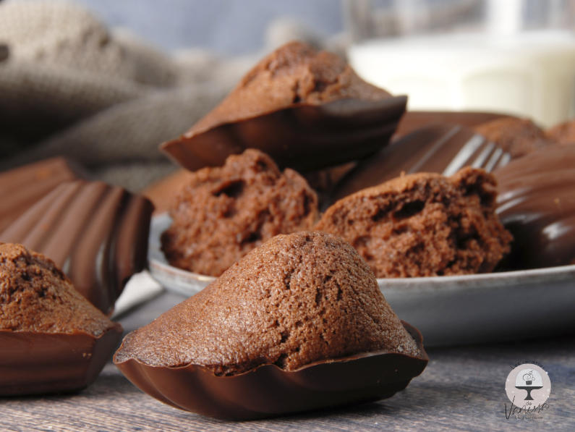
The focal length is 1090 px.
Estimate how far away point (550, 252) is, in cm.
30.2
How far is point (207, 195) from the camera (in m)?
0.32
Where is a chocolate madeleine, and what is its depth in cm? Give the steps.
Location: (294, 116)
Edge pixels: (161, 146), (404, 96)
Apparent size = √((404 - 161)² + (146 - 96)²) = 248 px
True size ≈ 7.3 cm
Depth = focal length × true size / apparent size = 1090 × 7.3 / 248 = 32.1 cm
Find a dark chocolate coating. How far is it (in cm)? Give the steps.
Location: (278, 384)
Edge pixels: (137, 386), (422, 371)
Apparent size = √((422 - 137)² + (386 - 371)²) = 285 px
True size ≈ 6.2 cm
Depth = focal length × true size / apparent size = 1090 × 6.2 / 285 = 23.7 cm
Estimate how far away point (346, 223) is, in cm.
29.2
